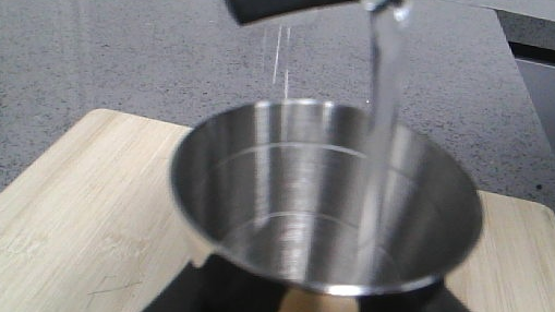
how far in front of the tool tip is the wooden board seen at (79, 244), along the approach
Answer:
Approximately 10.5 centimeters
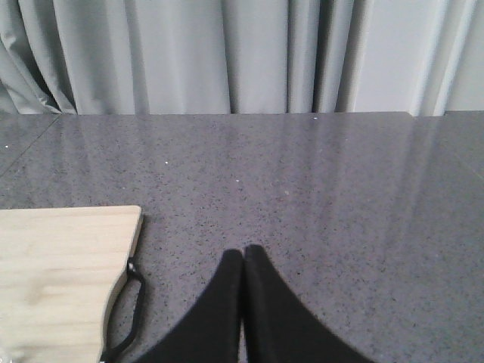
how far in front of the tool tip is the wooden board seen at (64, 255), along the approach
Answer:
Approximately 21.2 centimeters
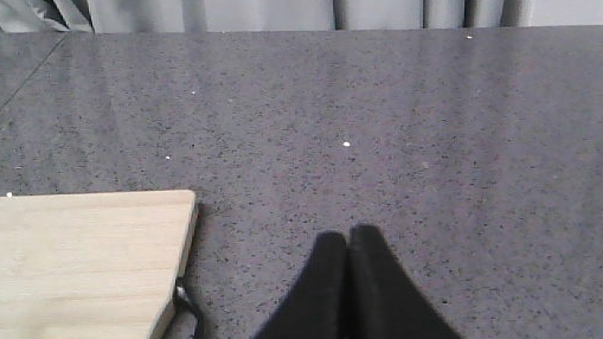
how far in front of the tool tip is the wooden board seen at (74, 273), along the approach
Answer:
Approximately 20.7 centimeters
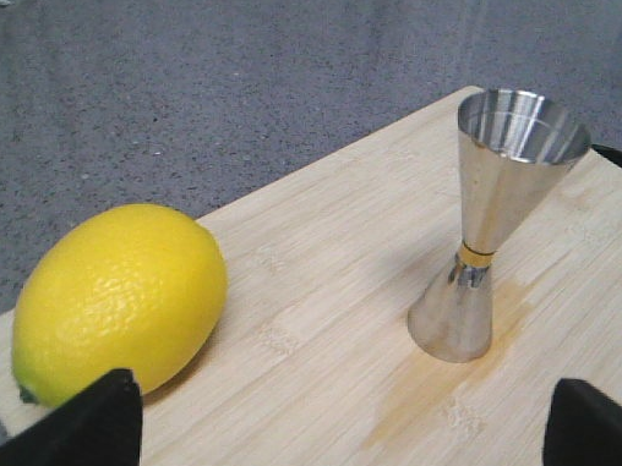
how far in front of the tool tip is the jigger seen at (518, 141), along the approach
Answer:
Approximately 12.5 centimeters
